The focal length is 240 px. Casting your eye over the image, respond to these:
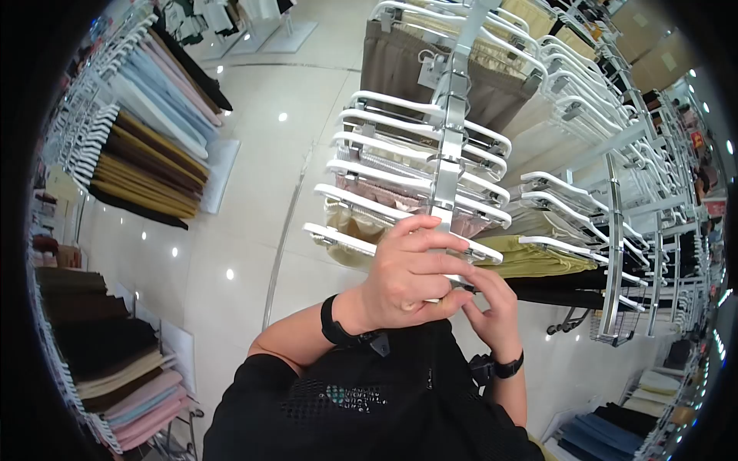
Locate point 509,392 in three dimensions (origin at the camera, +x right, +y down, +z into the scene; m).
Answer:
(0.229, 0.286, 0.316)

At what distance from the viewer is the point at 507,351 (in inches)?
12.41

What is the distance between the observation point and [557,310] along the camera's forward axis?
1574mm

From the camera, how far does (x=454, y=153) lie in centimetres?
27.1

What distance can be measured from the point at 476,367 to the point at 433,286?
235 mm

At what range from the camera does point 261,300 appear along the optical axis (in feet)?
4.443

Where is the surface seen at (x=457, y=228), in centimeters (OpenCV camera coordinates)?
(15.5, -1.6, 48.4)

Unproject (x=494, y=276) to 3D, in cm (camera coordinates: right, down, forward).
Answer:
(17.2, 6.3, 33.7)

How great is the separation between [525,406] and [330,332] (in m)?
0.421

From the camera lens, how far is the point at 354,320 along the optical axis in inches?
10.59

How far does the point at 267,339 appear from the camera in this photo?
1.060 ft

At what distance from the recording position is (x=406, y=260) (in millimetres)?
222

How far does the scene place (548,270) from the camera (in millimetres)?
557

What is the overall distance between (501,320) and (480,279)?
7.3cm

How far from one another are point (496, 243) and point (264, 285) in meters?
1.414

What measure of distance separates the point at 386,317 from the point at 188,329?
1.818 meters

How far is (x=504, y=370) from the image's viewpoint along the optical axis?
0.321m
